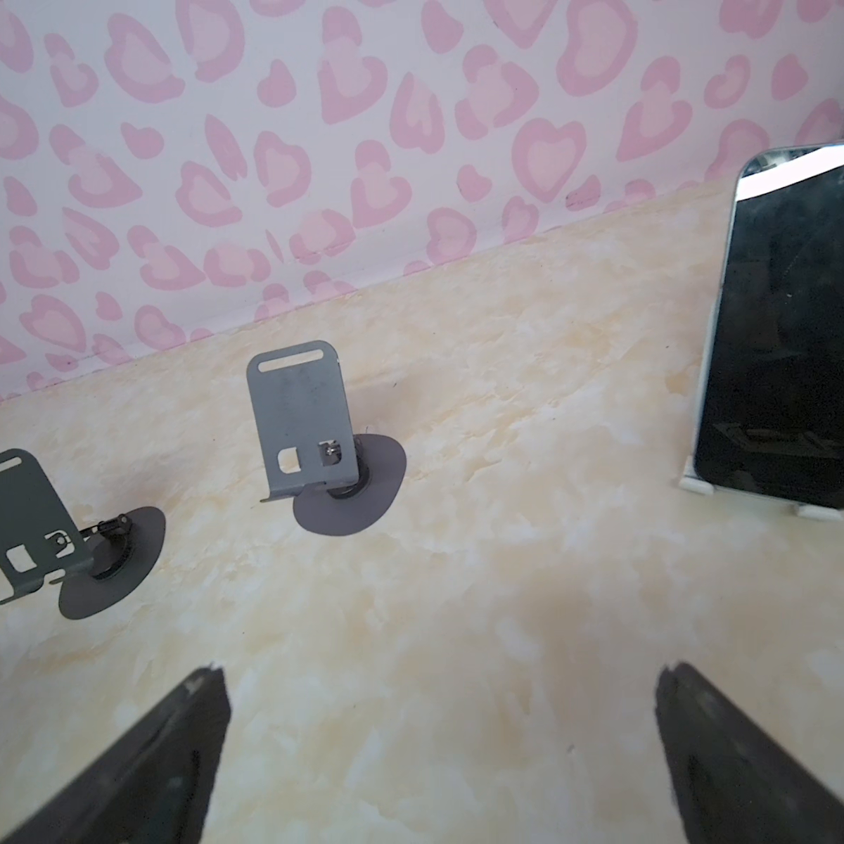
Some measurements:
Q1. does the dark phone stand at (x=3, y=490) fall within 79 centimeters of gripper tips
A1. Yes

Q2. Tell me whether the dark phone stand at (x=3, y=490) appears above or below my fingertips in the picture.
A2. Above

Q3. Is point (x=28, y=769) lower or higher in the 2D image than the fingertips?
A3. Lower

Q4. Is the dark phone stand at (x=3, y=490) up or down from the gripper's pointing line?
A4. Down

